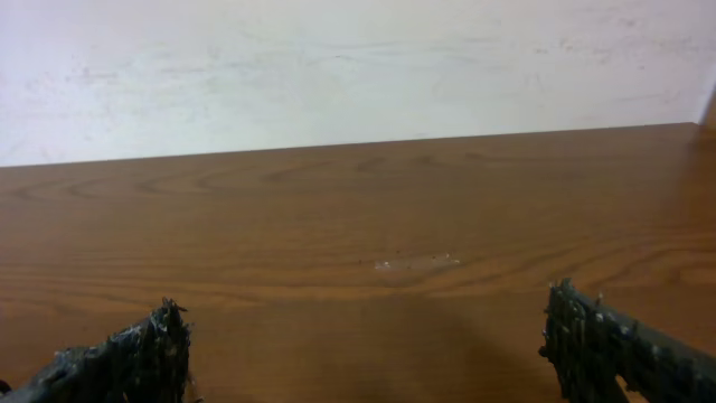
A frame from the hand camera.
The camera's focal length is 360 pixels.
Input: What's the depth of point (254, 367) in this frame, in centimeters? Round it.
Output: 27 cm
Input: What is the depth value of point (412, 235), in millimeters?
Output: 392 mm
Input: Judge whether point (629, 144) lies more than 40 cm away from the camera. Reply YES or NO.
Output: YES
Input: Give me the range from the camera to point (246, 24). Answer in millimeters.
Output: 519 mm
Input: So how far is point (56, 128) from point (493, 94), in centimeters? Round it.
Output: 72 cm
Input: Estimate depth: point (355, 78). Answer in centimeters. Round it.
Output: 56 cm
